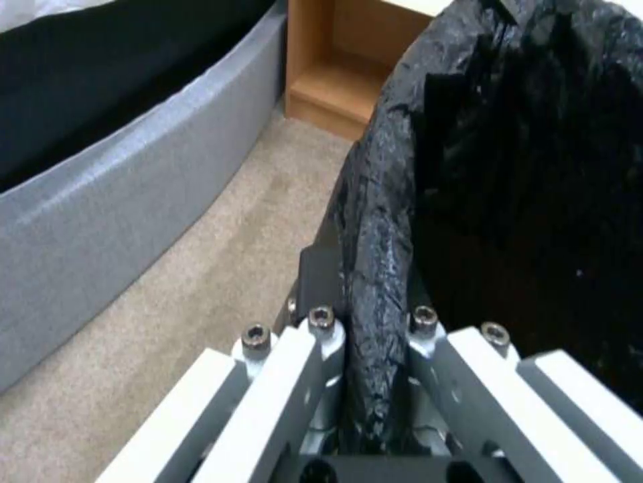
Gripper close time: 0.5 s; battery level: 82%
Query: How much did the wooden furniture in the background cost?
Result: The photo can't tell us what the wooden furniture cost.
Query: For the crinkled black bag located at (382, 268) and the spot at (92, 378), whose distance to the camera is larger? Tell me briefly.
Result: The spot at (92, 378), by depth.
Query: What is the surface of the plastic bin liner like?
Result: It is shiny and covered in wrinkles and creases.
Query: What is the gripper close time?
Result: The gripper close time is 0.5 s.
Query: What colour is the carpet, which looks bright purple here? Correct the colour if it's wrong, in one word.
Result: Beige
